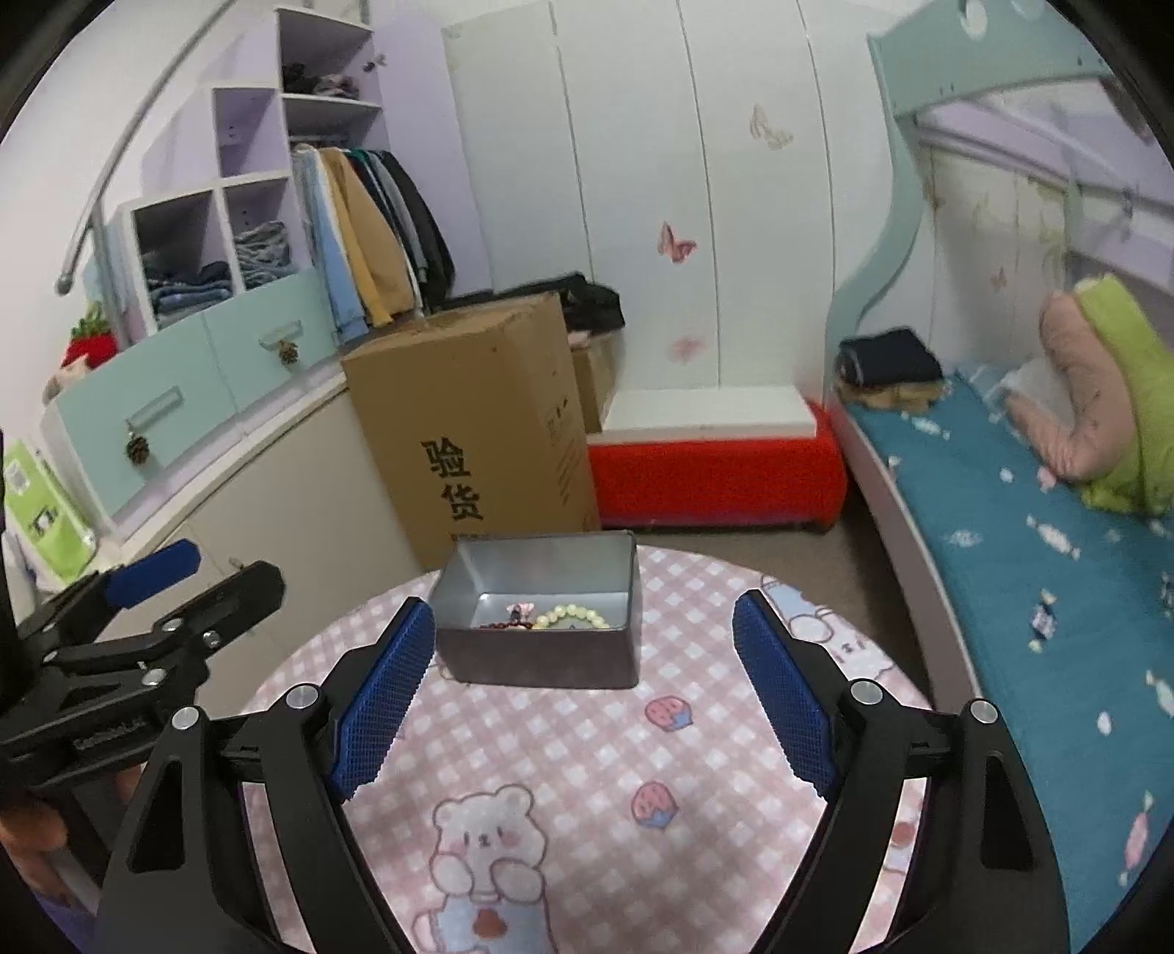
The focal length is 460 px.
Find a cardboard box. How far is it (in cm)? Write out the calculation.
Pixel: (593, 356)
Opposite edges: (595, 335), (595, 433)
Apparent size = 433 - 335 = 98 px
True size ≈ 29.4 cm
Depth = focal length · true size / apparent size = 460 · 29.4 / 98 = 138.0 cm
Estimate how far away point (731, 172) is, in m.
1.10
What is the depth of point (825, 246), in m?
1.15
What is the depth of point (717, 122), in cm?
100.7
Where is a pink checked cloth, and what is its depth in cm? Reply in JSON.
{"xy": [642, 820], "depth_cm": 21.3}
